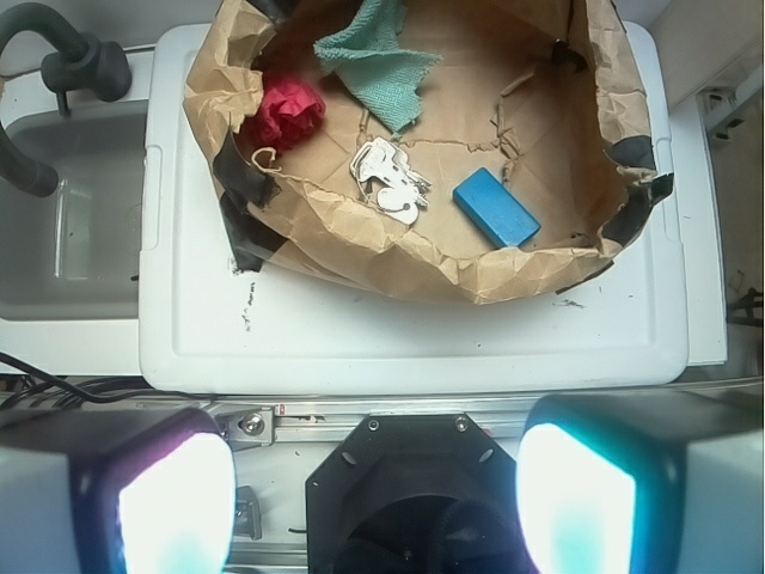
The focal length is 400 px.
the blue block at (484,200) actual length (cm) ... 6.0
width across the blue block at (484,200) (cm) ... 3.2
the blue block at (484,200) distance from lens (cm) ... 27.9
